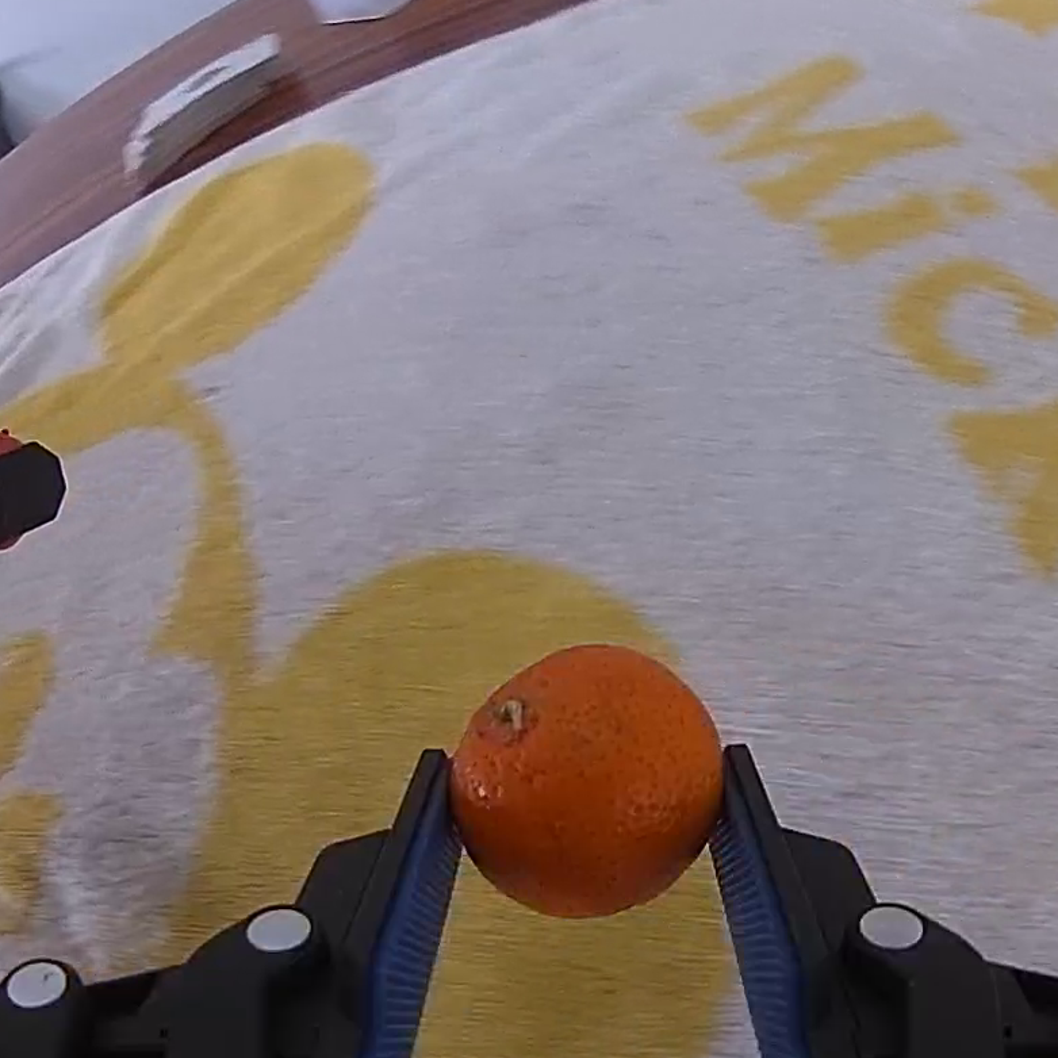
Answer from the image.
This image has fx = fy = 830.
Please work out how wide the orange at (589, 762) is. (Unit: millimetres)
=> Probably around 37 mm.
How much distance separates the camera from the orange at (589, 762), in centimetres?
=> Roughly 10.1 cm from the viewpoint.
